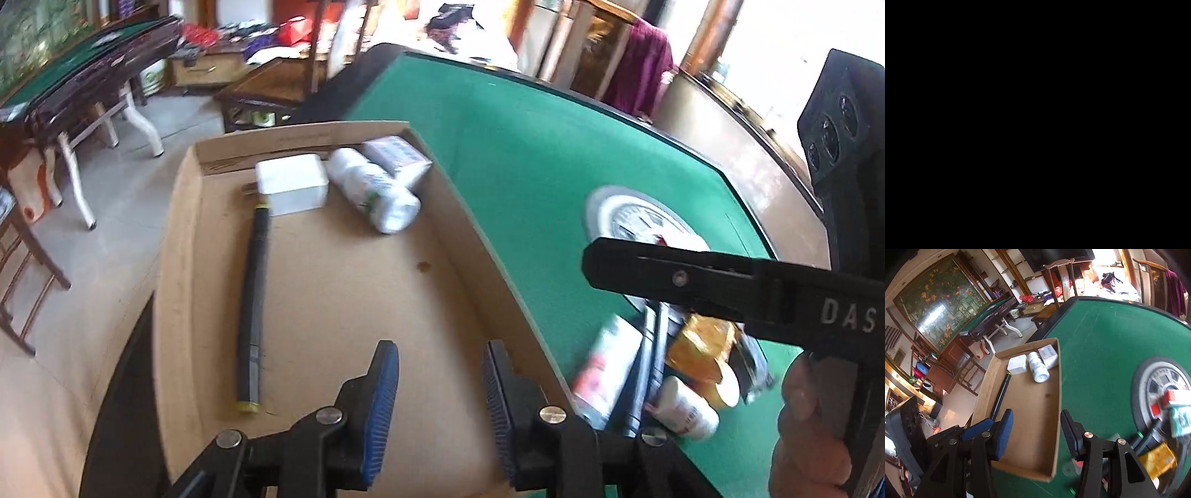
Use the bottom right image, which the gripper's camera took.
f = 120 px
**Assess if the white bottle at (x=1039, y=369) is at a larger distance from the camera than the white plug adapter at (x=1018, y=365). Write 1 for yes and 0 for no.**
0

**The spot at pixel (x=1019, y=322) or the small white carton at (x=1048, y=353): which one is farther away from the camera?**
the spot at pixel (x=1019, y=322)

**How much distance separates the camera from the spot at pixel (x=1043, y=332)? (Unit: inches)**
15.4 in or so.

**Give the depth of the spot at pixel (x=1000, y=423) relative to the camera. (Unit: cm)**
Roughly 9.0 cm.

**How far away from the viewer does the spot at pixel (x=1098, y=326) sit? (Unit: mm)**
I'd estimate 299 mm.

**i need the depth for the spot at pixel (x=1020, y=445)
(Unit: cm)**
I'd say 20.4 cm.

